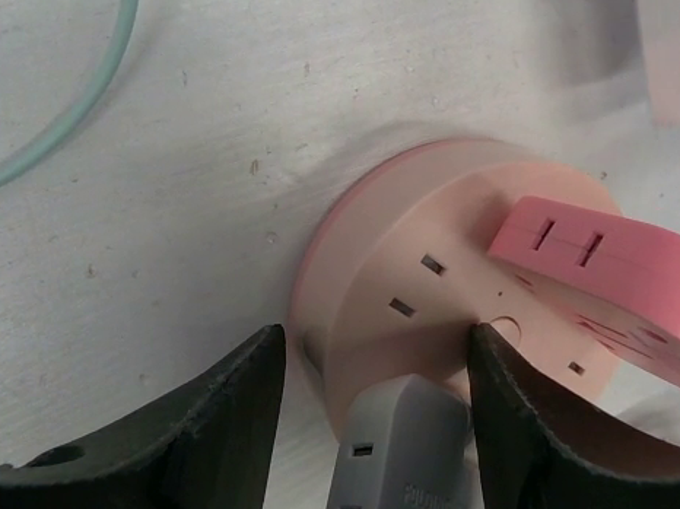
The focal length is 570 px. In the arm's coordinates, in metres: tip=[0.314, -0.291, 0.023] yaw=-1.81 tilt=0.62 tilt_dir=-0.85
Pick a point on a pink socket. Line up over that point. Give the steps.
Pink socket: pixel (412, 323)
Going straight down, the gripper lands at: (376, 331)
Offset right in the picture ~ 0.004 m
Offset up in the picture ~ 0.007 m
Picture right, in the arm's axes = (cos(yaw), sin(yaw)) = (cos(-1.81), sin(-1.81)) = (-0.237, -0.972)
Picture up, in the arm's axes = (-sin(yaw), cos(yaw)) = (0.972, -0.237)
Move = offset right * picture right + offset up * picture up = 0.004 * (-0.237, -0.972) + 0.007 * (0.972, -0.237) = (0.006, -0.006) m
New position = tip + move = (0.314, -0.291) + (0.006, -0.006) = (0.320, -0.297) m
Distance to move = sqrt(0.006**2 + (-0.006)**2) = 0.008 m
Lined up already (within 0.02 m)? 0.008 < 0.02, so yes
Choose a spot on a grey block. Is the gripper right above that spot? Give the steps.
Grey block: pixel (399, 480)
Going straight down, the gripper lands at: (376, 331)
Offset right in the picture ~ -0.011 m (as if seen from straight overhead; perspective puts the point's pixel right of the landing spot)
Offset up in the picture ~ -0.011 m
Picture right, in the arm's axes = (cos(yaw), sin(yaw)) = (cos(-1.81), sin(-1.81)) = (-0.237, -0.972)
Picture up, in the arm's axes = (-sin(yaw), cos(yaw)) = (0.972, -0.237)
Move = offset right * picture right + offset up * picture up = -0.011 * (-0.237, -0.972) + (-0.011) * (0.972, -0.237) = (-0.008, 0.013) m
New position = tip + move = (0.314, -0.291) + (-0.008, 0.013) = (0.306, -0.278) m
Distance to move = sqrt((-0.008)**2 + 0.013**2) = 0.015 m
Lined up (within 0.02 m)? 0.015 < 0.02, so yes
